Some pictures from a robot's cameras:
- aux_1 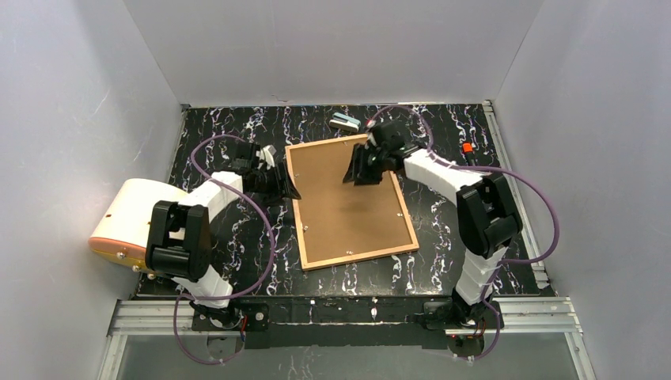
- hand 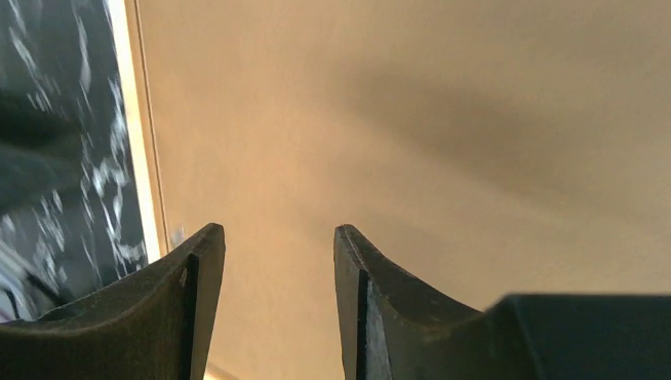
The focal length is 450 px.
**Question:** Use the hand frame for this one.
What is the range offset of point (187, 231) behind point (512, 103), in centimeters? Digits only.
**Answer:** 13.2

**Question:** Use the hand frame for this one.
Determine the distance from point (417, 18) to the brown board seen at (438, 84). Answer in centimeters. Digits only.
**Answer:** 2.6

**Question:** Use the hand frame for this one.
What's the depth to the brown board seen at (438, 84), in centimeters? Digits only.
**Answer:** 18.1

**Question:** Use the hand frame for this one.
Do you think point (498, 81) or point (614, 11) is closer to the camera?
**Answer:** point (614, 11)

